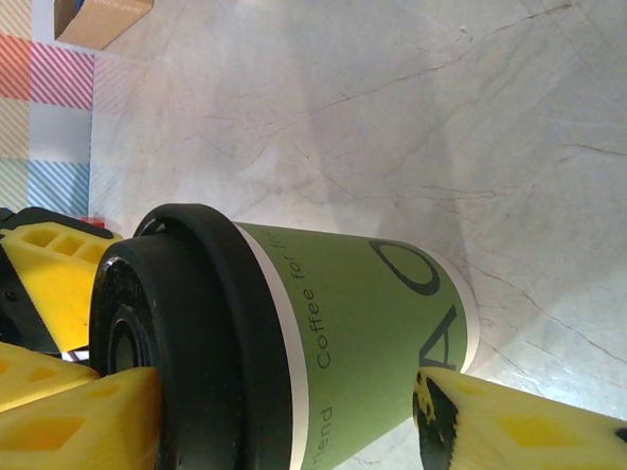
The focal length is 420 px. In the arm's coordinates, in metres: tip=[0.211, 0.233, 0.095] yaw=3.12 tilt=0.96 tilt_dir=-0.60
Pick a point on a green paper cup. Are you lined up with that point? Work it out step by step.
Green paper cup: at (334, 318)
Where the gripper would land if lowered vertically: (289, 389)
Gap right in the picture ≈ 0.001 m
Gap up in the picture ≈ 0.014 m
Picture right, in the arm's axes = (cos(yaw), sin(yaw)) = (cos(3.12), sin(3.12)) = (-1.000, 0.022)
Picture up, in the arm's axes = (-sin(yaw), cos(yaw)) = (-0.022, -1.000)
Move = gap right * picture right + gap up * picture up = 0.001 * (-1.000, 0.022) + 0.014 * (-0.022, -1.000) = (-0.001, -0.014) m
New position = tip + move = (0.211, 0.233) + (-0.001, -0.014) = (0.210, 0.219) m
Length of the move = sqrt((-0.001)^2 + (-0.014)^2) = 0.014 m
Lined up (within 0.02 m)? 0.014 < 0.02, so yes
